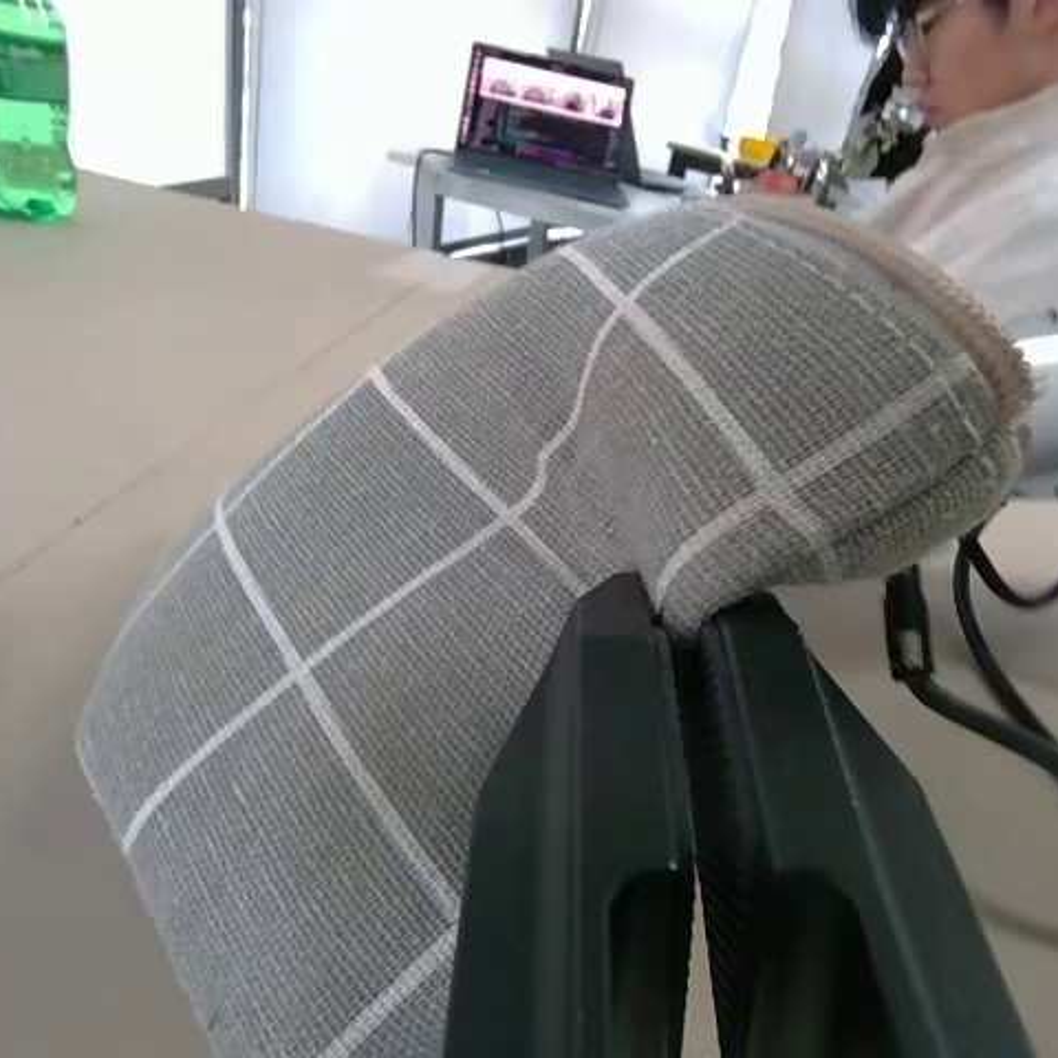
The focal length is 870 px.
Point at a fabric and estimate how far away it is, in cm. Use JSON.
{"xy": [726, 402], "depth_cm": 9.3}
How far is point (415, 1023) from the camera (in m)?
0.087
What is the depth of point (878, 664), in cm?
25.6
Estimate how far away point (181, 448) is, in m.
0.297
